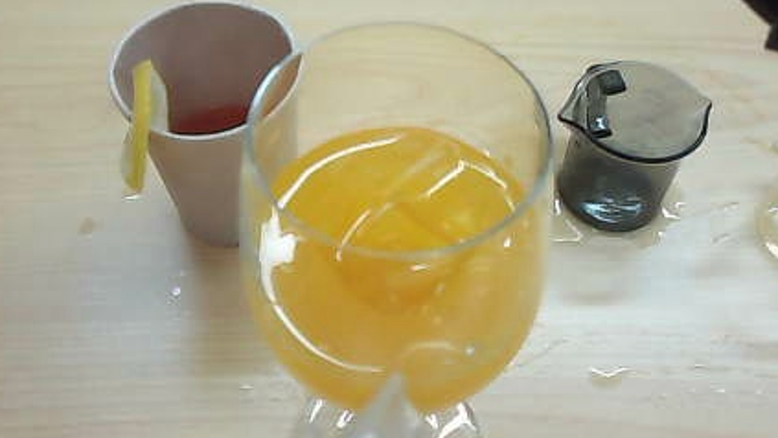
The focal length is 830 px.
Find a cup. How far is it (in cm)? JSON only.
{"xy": [212, 52], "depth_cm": 36.5}
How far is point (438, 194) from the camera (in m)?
0.21
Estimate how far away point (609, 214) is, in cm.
38.6
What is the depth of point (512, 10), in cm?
49.1
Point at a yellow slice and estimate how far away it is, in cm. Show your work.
Position in the image: (151, 105)
Opposite edges: (137, 193), (154, 69)
Size in pixels = √((154 − 137)² + (193 − 69)²) = 125 px
True size ≈ 4.7 cm
Depth = focal length × true size / size in pixels = 830 × 4.7 / 125 = 31.2 cm
